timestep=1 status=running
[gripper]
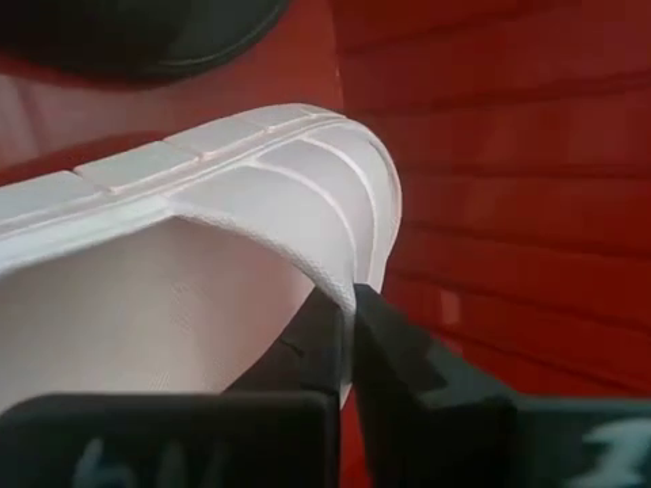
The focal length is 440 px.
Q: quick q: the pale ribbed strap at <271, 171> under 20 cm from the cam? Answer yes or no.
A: Yes
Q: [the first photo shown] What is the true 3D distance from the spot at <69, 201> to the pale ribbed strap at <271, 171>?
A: 4.8 cm
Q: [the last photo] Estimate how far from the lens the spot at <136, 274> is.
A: 13.5 cm
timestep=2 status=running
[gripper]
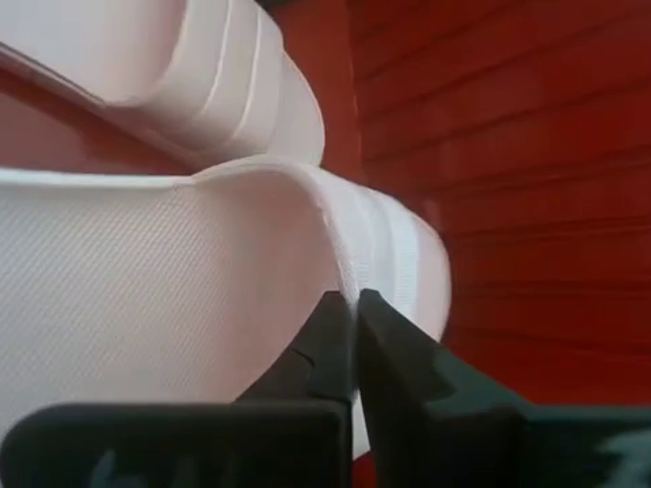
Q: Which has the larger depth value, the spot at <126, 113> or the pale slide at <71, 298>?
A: The spot at <126, 113>
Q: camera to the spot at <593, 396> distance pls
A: 24.4 cm
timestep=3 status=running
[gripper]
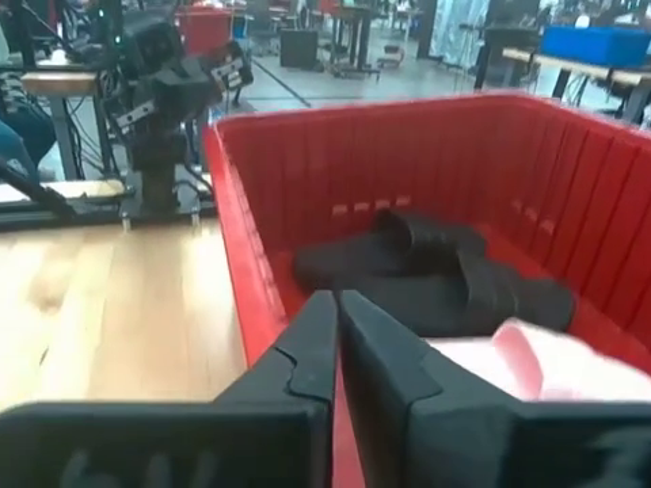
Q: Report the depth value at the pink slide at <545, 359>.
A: 37.7 cm
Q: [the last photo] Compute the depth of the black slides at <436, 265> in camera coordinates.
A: 56.3 cm
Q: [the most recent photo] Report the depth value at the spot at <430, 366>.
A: 7.0 cm
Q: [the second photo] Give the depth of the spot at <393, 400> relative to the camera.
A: 6.1 cm
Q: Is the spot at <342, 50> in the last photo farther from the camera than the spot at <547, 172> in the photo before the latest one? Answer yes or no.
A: Yes
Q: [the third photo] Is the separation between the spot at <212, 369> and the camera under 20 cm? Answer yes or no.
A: No
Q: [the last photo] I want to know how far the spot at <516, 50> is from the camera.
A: 335.4 cm
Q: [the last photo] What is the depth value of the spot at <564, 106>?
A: 54.6 cm
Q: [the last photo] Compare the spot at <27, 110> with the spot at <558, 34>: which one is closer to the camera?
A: The spot at <27, 110>
